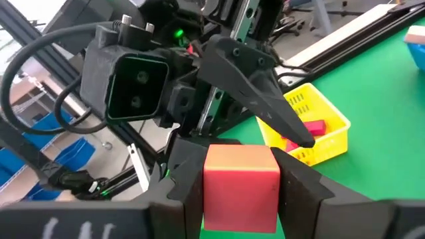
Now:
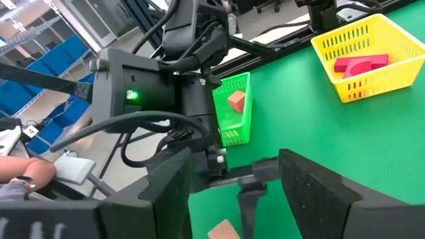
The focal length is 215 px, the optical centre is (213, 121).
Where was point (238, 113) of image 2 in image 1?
hidden
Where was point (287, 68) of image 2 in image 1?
[242, 135]
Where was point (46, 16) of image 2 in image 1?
[33, 92]
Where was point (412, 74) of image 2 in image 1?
[344, 141]
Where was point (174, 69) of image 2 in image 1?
moved
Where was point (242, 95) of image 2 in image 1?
hidden
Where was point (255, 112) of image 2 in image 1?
hidden
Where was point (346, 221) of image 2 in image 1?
on the gripper
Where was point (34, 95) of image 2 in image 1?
[12, 174]
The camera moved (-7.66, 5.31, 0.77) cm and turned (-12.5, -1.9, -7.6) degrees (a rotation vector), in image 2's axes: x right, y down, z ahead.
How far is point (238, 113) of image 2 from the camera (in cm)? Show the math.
Same point in image 1: hidden, so can't triangulate
Depth by eye ≈ 43.7 cm
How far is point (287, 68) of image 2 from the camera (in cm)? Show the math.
Same point in image 1: (242, 135)
Lens distortion: small
With the camera's turn undone = (242, 135) rotated by (12.5, 1.9, 7.6) degrees = (251, 92)
Shift in x = 251 - 287 = -36 px
Pixels from centre = 251 - 213 = 38 px
Depth = (focal length · move right - pixels from centre · move ahead) / shift = (215 · (-7.66) - 38 · 0.77) / (-36) = (-1646.9 - 29.26) / (-36) = -1676.16 / (-36) = 46.6 cm
